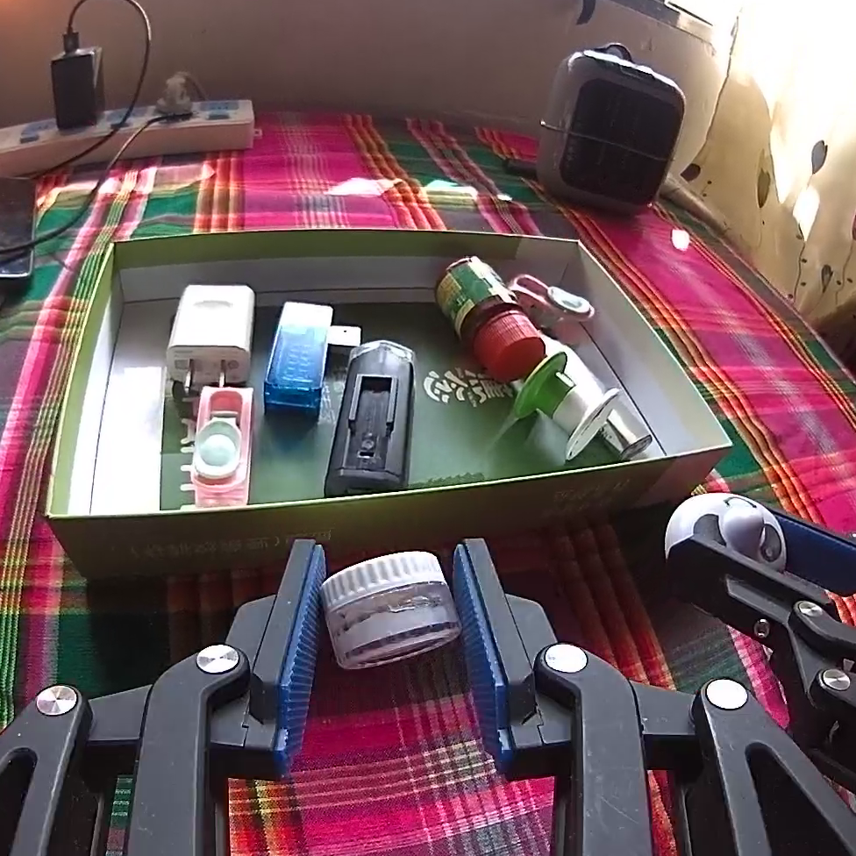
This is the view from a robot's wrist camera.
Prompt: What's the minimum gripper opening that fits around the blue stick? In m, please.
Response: 0.022

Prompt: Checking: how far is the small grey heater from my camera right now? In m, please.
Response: 0.368

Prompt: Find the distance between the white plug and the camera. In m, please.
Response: 0.200

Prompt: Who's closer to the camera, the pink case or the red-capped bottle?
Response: pink case

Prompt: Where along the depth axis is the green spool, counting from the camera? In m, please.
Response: 0.202

